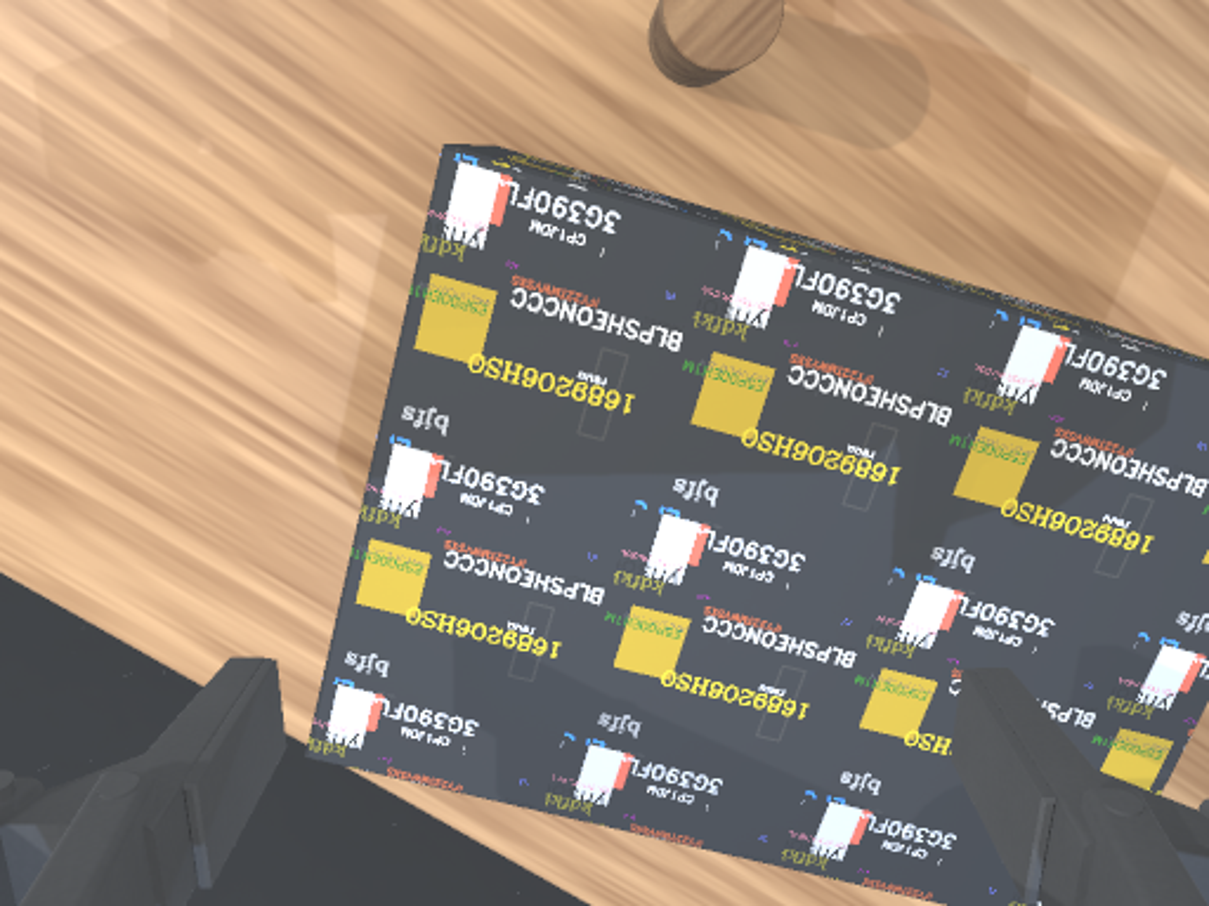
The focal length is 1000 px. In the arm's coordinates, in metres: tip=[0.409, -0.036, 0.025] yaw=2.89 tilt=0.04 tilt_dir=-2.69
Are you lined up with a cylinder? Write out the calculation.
Cylinder: pixel (711, 36)
Spot straight below the gripper: (612, 604)
Error right in the picture: about 0.020 m
Error up in the picture: about 0.104 m
Picture right, in the arm's axes = (cos(yaw), sin(yaw)) = (cos(2.89), sin(2.89)) = (-0.969, 0.249)
Picture up, in the arm's axes = (-sin(yaw), cos(yaw)) = (-0.249, -0.969)
Move = error right * picture right + error up * picture up = 0.020 * (-0.969, 0.249) + 0.104 * (-0.249, -0.969) = (-0.045, -0.096) m
Target = tip + move = (0.409, -0.036) + (-0.045, -0.096) = (0.364, -0.132) m
Length of the move = sqrt((-0.045)^2 + (-0.096)^2) = 0.106 m
Lined up (within 0.02 m)? 0.106 >= 0.02, so no
